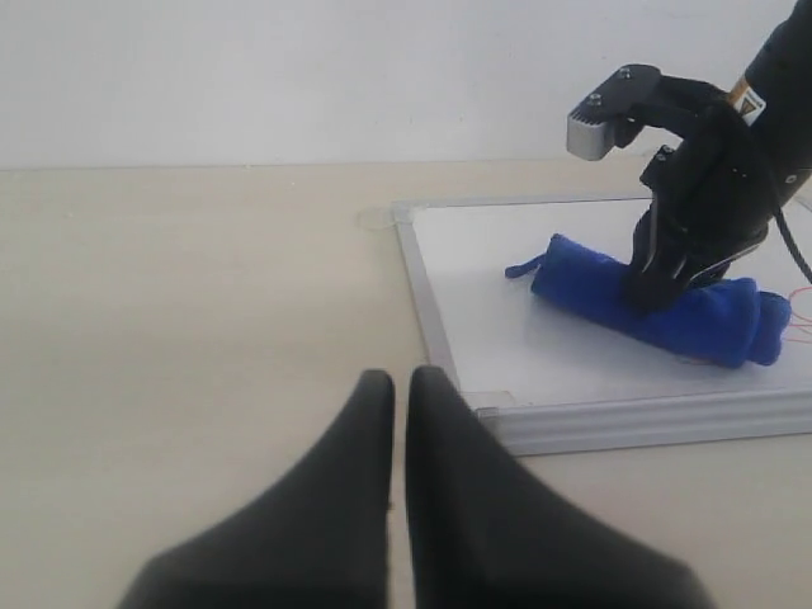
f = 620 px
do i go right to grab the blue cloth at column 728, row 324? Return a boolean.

true

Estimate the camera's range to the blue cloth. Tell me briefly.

About 15.4 in from the camera.

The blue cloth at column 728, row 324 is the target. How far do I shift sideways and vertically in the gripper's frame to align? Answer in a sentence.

The gripper should go 7.9 in to the right and 3.7 in down.

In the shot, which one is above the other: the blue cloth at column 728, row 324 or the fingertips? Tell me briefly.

The blue cloth at column 728, row 324 appears above the fingertips in the shot.

